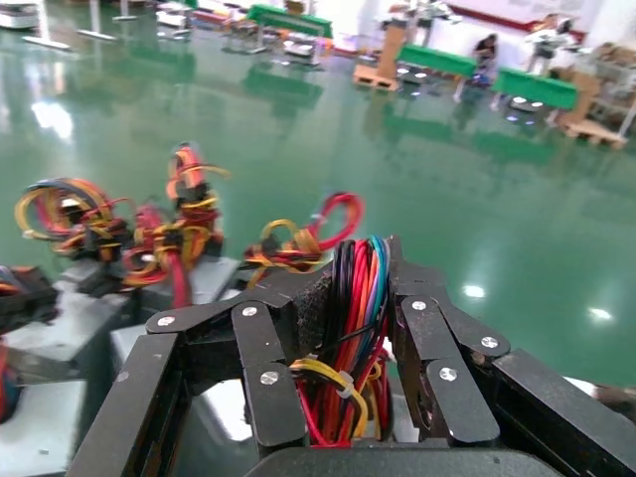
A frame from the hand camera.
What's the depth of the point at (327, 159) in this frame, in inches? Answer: Approx. 145.6 inches
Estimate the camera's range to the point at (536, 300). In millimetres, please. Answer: Approx. 2469 millimetres
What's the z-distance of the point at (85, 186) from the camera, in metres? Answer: Approx. 0.444 metres
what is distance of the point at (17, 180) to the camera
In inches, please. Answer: Approx. 99.2 inches
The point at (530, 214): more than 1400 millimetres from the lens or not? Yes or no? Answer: Yes
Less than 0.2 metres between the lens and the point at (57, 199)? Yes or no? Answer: No
